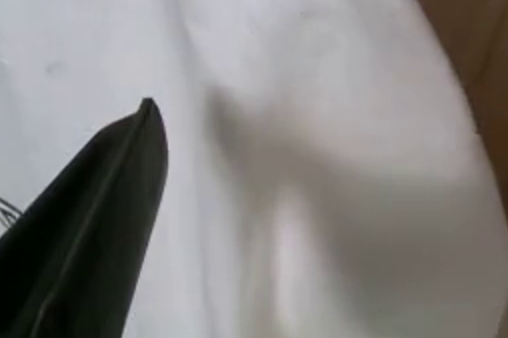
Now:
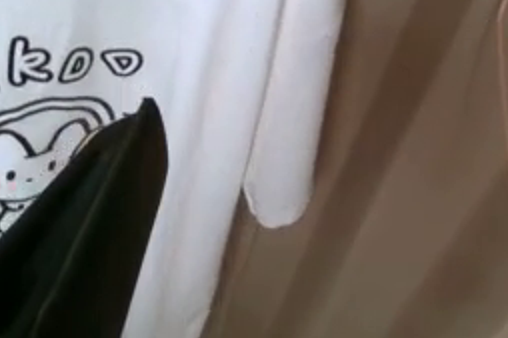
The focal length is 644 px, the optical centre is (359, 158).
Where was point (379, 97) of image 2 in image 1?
out of view
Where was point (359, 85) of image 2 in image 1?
out of view
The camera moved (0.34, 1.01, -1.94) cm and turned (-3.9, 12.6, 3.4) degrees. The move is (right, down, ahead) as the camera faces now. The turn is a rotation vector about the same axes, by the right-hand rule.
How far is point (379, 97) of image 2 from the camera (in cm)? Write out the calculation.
Match in image 1: out of view, so can't triangulate
Depth by eye: about 70.1 cm
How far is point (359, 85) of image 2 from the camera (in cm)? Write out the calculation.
Match in image 1: out of view, so can't triangulate
Depth by eye: about 71.3 cm
